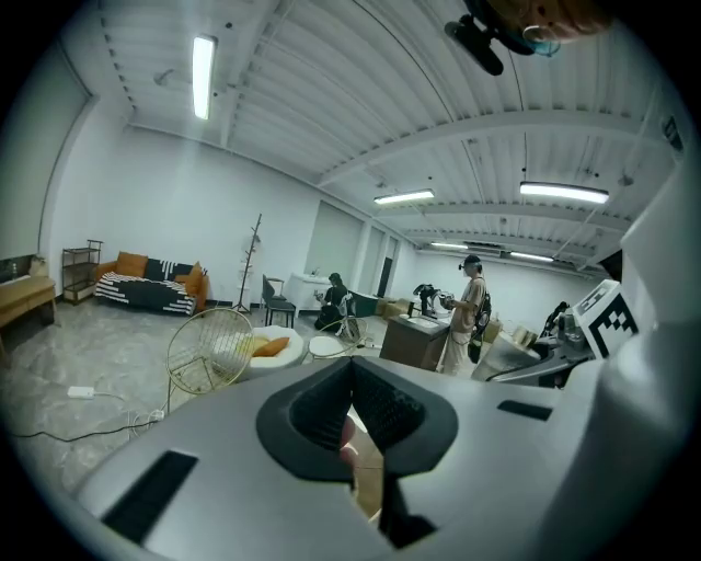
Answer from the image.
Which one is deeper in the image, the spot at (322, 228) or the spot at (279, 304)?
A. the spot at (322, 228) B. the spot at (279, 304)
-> A.
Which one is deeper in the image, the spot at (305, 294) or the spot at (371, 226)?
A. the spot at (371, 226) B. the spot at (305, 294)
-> A.
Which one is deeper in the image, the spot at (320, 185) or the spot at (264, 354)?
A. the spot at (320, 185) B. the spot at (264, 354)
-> A.
